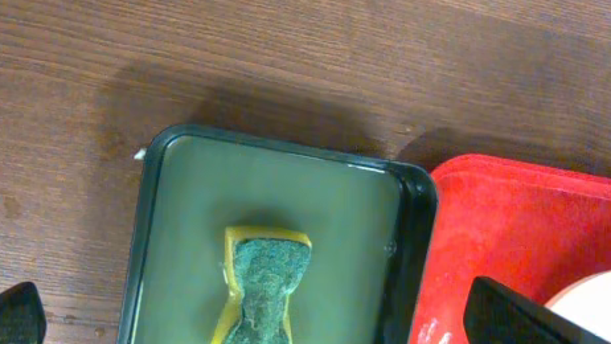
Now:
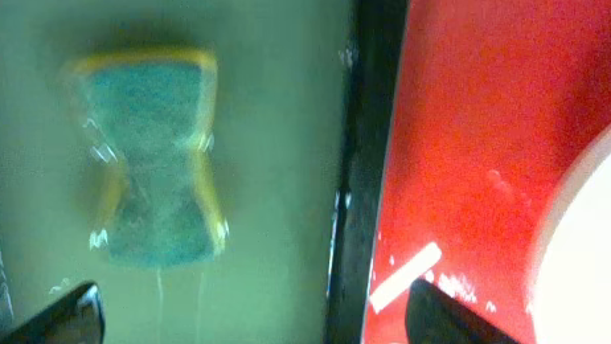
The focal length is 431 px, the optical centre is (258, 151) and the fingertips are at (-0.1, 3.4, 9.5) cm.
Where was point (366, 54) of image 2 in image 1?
[403, 251]
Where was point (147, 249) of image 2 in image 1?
out of view
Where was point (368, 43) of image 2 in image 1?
[405, 245]
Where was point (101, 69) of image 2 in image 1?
[248, 237]
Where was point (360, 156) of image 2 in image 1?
[393, 319]
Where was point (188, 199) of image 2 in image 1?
[282, 329]
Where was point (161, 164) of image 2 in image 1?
[274, 302]
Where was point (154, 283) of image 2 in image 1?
out of view
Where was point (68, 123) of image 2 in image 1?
[211, 267]
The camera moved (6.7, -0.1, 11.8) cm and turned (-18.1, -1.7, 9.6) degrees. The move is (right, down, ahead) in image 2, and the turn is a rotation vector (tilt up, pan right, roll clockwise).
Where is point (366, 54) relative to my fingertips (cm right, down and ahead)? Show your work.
In image 1: (403, 251)
Lens distortion: small
Without the rotation = (403, 251) rotated by (18.1, 1.7, -9.6) degrees = (419, 87)
Disparity in x = 419 − 366 = 53 px
Pixels from centre = 419 − 258 = 161 px
Depth = (focal length × move right − pixels from centre × move ahead) / disparity = (431 × 6.7 − 161 × 11.8) / 53 = (2887.7 − 1899.8) / 53 = 987.9 / 53 = 18.6 cm
Right of the camera = (x − centre x) × depth / focal length = (366 − 258) × 18.6 / 431 = 4.7 cm
Down from the camera = (y − centre y) × depth / focal length = (54 − 151) × 18.6 / 431 = -4.2 cm
Offset = (right, down, depth) − fingertips = (4.7, -4.2, 18.6) − (-0.1, 3.4, 9.5) = (4.8, -7.6, 9.1) cm
Would closing now pinch that exact spot? no
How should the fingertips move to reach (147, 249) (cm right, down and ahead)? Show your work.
In image 1: out of view, so can't triangulate
Depth ≈ 19.3 cm
Right of the camera = (x − centre x) × depth / focal length = (147 − 258) × 19.3 / 431 = -5.0 cm
Down from the camera = (y − centre y) × depth / focal length = (249 − 151) × 19.3 / 431 = 4.4 cm
Offset = (right, down, depth) − fingertips = (-5.0, 4.4, 19.3) − (-0.1, 3.4, 9.5) = (-4.9, 1.0, 9.8) cm
Would closing now pinch that exact spot? no
